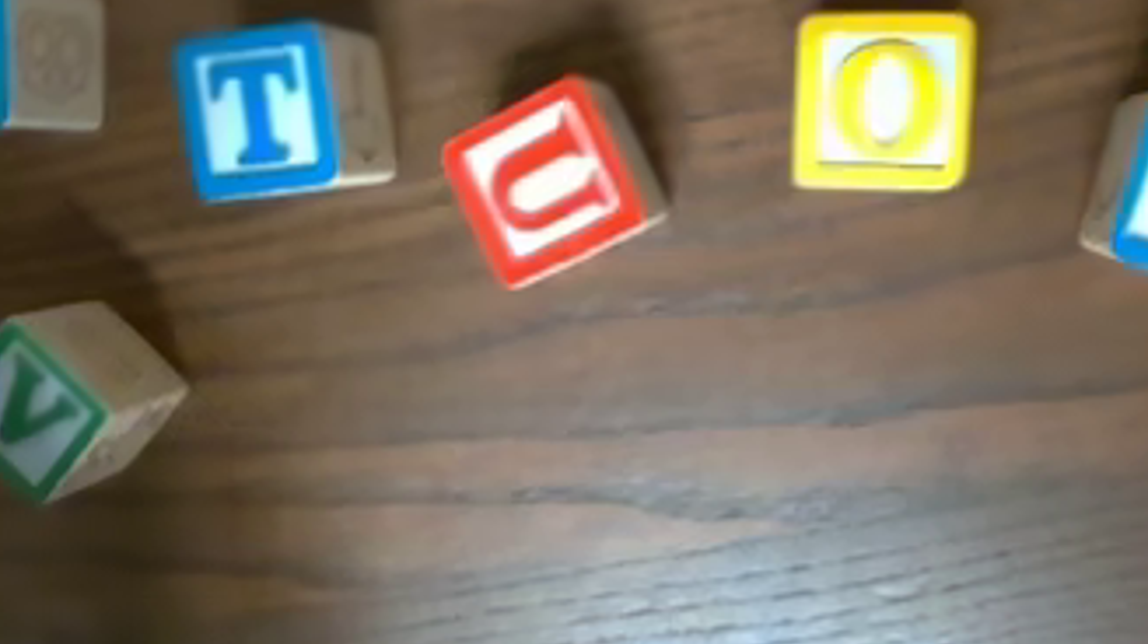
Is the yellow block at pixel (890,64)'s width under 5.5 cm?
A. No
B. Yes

B.

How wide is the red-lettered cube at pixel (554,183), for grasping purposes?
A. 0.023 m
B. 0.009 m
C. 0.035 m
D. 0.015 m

C.

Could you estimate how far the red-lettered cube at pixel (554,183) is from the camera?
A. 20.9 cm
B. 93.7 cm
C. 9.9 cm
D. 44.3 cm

A.

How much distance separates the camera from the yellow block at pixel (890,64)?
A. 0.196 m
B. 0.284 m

A.

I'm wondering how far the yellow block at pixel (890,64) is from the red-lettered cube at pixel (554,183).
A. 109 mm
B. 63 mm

B.

